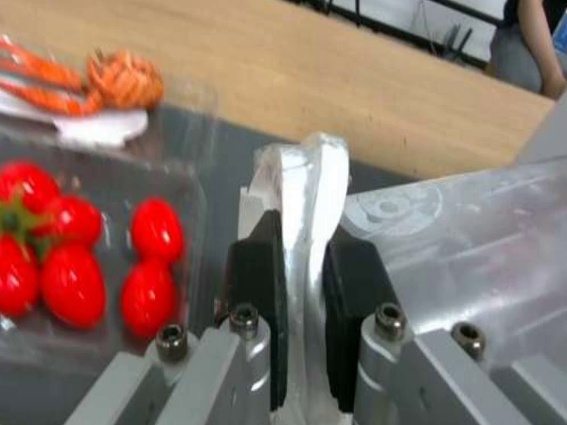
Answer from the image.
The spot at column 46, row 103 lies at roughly 9 inches from the camera.
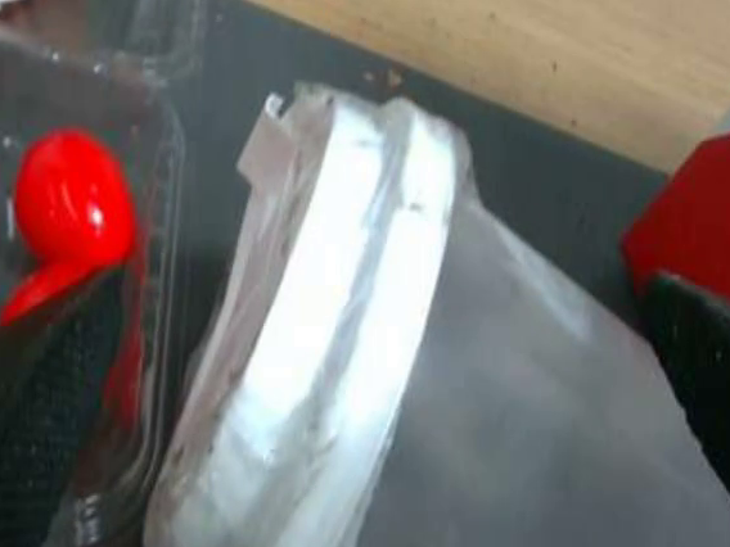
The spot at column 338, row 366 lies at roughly 3 inches from the camera.
